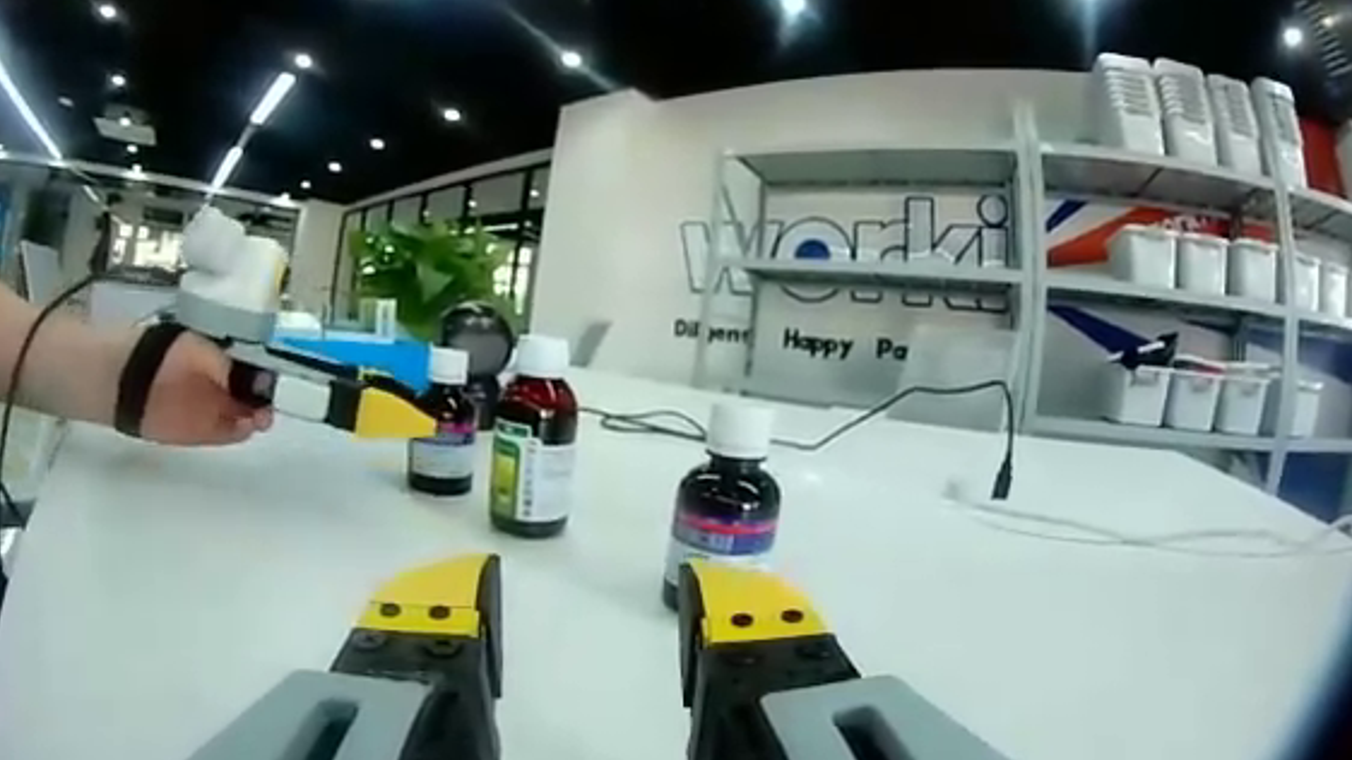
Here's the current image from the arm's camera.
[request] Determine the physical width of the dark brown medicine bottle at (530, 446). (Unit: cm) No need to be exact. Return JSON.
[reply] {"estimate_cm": 4}
